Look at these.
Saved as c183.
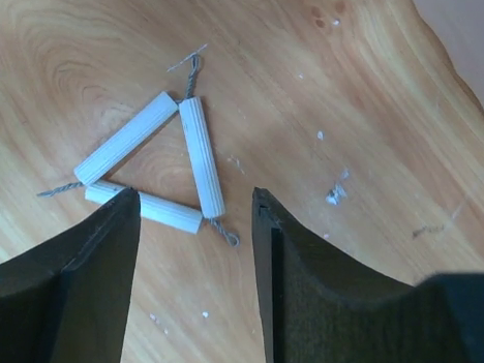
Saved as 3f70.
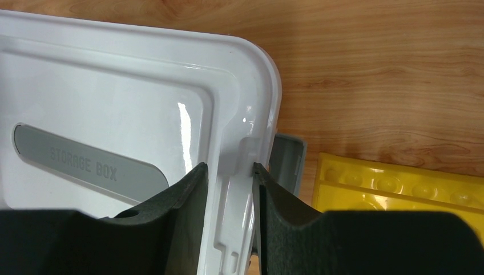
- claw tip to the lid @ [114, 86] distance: 10.1 cm
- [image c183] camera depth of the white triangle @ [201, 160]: 20.3 cm
